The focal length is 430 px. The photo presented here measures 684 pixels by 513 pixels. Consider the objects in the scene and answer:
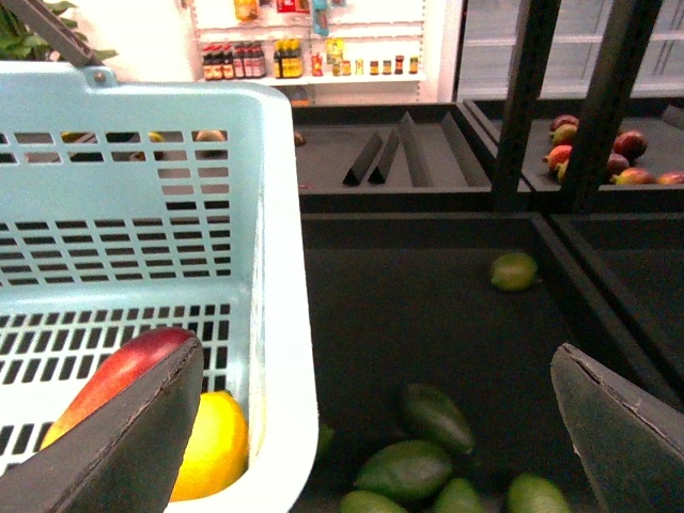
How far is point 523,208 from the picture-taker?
2.869ft

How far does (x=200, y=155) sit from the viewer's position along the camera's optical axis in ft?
1.086

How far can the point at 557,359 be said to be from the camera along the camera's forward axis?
0.098 metres

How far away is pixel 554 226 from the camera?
82.0 cm

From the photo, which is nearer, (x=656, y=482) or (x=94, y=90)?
(x=656, y=482)

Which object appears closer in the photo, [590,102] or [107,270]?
[107,270]

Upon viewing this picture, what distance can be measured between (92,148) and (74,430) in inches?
11.40

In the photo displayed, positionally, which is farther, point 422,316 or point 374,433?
point 422,316

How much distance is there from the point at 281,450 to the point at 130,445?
0.249 feet

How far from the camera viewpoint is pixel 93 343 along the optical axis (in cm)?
36.5

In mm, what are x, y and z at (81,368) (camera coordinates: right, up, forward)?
(-215, -88, 348)

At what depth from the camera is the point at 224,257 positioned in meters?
0.388

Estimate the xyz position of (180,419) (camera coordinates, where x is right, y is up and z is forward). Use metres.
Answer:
(-0.033, -0.032, 0.087)

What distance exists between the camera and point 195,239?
0.363m

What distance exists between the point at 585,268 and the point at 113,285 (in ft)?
2.294

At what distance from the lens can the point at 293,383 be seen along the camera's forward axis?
6.11 inches

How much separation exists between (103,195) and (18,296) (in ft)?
0.491
